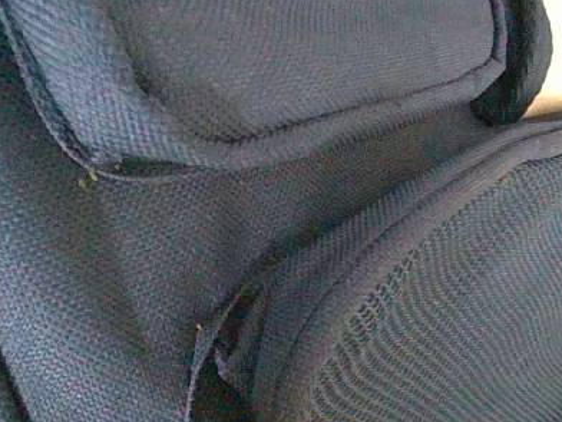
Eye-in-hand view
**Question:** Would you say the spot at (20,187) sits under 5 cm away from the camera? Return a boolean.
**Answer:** false

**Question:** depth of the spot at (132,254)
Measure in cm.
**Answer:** 9.7 cm

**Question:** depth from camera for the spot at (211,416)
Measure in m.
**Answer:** 0.100 m

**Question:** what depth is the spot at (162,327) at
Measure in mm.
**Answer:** 100 mm

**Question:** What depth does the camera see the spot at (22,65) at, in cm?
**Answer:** 8.1 cm

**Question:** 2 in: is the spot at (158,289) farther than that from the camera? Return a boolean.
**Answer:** true

